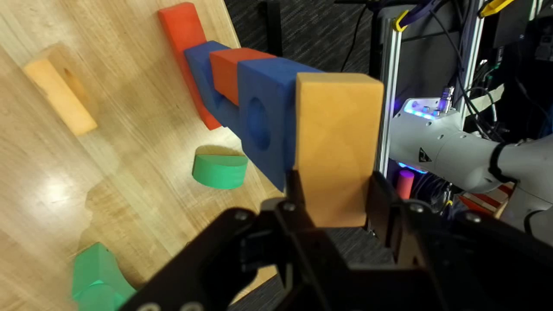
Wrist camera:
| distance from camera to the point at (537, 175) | 0.544 m |
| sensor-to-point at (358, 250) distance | 2.689 m |
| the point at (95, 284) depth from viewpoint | 0.389 m |
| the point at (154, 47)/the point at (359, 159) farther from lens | the point at (154, 47) |
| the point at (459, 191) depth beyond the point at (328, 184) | 0.836 m |
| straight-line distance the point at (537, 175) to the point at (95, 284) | 0.699 m |
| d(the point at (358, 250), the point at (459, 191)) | 1.822 m |
